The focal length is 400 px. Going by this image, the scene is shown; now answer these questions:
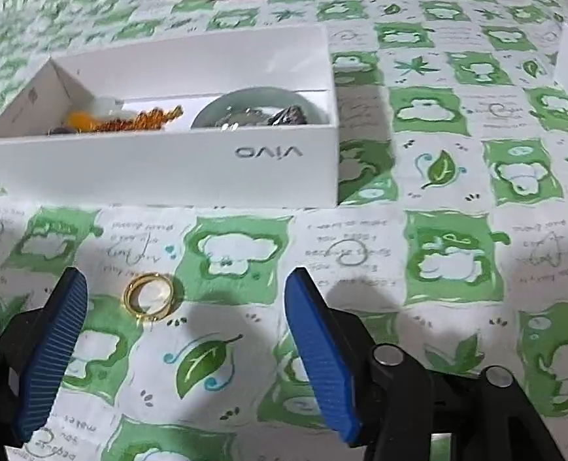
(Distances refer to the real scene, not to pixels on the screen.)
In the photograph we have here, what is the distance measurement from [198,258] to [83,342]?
60 mm

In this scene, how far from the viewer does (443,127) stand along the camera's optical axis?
0.20 meters

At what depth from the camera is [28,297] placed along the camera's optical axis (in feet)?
0.51

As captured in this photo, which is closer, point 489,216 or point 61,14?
point 489,216

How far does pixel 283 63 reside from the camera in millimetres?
219

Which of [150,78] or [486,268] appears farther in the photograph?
[150,78]

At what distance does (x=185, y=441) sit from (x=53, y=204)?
148mm

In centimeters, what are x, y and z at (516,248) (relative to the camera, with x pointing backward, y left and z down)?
(-15.6, -10.3, 1.1)

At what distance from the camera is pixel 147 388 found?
0.436 feet

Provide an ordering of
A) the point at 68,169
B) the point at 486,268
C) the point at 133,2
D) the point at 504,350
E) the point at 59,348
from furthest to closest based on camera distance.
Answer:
the point at 133,2, the point at 68,169, the point at 486,268, the point at 504,350, the point at 59,348

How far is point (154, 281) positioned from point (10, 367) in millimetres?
97

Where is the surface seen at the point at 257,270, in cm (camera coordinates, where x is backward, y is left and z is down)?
(-16.2, 1.0, 1.6)

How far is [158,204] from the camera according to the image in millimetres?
186

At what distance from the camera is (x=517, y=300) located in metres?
0.14

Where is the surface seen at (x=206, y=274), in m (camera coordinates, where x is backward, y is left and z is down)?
(-0.163, 0.032, 0.018)

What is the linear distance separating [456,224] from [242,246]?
0.312 feet

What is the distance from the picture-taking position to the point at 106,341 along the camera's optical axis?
0.474 ft

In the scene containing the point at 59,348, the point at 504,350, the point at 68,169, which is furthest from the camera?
the point at 68,169

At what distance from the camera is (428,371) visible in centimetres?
8.0

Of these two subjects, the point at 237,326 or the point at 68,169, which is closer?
the point at 237,326

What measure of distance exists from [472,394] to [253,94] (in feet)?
0.64

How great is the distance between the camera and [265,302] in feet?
0.51

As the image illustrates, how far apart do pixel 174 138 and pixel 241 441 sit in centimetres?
11.7
